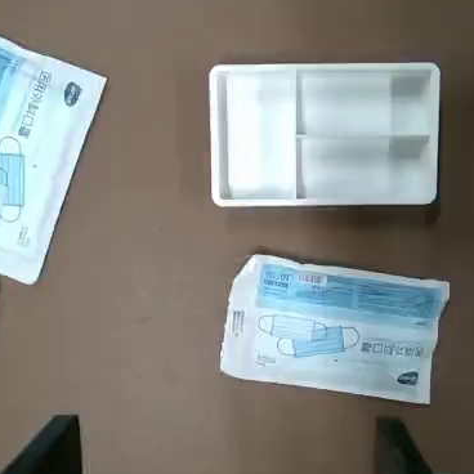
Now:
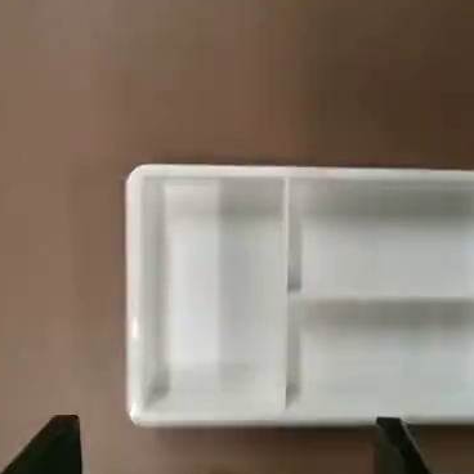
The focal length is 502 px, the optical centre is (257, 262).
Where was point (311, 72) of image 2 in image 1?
[308, 9]
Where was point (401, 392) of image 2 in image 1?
[362, 194]
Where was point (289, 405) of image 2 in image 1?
[298, 198]
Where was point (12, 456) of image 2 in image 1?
[147, 234]
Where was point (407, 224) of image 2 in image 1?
[365, 97]
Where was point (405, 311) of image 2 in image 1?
[364, 148]
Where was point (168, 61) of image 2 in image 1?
[226, 6]
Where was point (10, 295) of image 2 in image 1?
[144, 144]
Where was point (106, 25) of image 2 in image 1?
out of view
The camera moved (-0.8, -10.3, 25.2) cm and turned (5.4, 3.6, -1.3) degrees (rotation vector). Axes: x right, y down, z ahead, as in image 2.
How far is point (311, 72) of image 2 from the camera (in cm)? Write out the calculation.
Same point in image 1: (308, 9)
Lens distortion: small
Without the rotation = (308, 9) rotated by (-5.4, -3.6, 1.3) degrees = (280, 68)
Disparity in x = 280 − 311 = -31 px
Pixels from centre = 280 − 257 = 23 px
Depth = (focal length × move right − pixels from centre × move ahead) ÷ disparity = (502 × (-0.8) − 23 × 25.2) ÷ (-31) = (-401.6 − 579.6) ÷ (-31) = -981.2 ÷ (-31) = 31.7 cm
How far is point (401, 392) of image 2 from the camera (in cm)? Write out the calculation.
Same point in image 1: (362, 194)
Lens distortion: small
Without the rotation = (362, 194) rotated by (-5.4, -3.6, 1.3) degrees = (330, 244)
Disparity in y = 244 − 392 = -148 px
Pixels from centre = 244 − 262 = -18 px
Depth = (focal length × move down − pixels from centre × move ahead) ÷ disparity = (502 × (-10.3) − (-18) × 25.2) ÷ (-148) = (-5170.6 − (-453.6)) ÷ (-148) = -4717 ÷ (-148) = 31.9 cm
